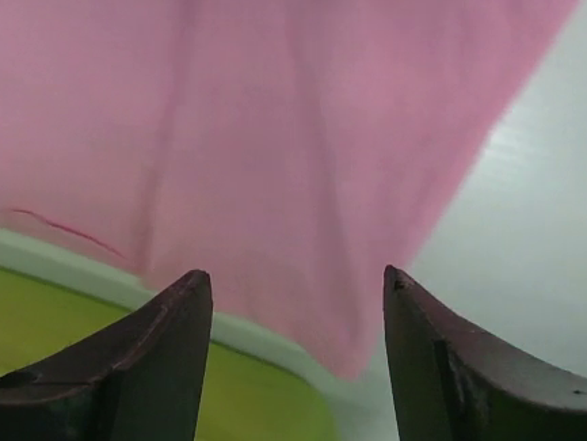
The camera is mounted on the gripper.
[INFO] extra camera distance the spot at pixel x=58, y=109 compared to the spot at pixel x=499, y=362 (inches): 6.0
[INFO] Euclidean distance the spot at pixel x=58, y=109 to the spot at pixel x=422, y=48 (inches): 6.2
[INFO] the spot at pixel x=499, y=362 ↔ the spot at pixel x=38, y=54 distance (inches): 8.5
[INFO] closer: the spot at pixel x=193, y=390 or the spot at pixel x=38, y=54: spot at pixel x=193, y=390
[INFO] Euclidean the spot at pixel x=224, y=229–the spot at pixel x=193, y=390 (inches): 5.6
[INFO] the spot at pixel x=129, y=122 z distance from camera (inches): 9.1
[INFO] the spot at pixel x=224, y=229 z distance from camera (inches): 10.2
[INFO] camera-to-spot at pixel x=422, y=48 distance (inches): 7.5
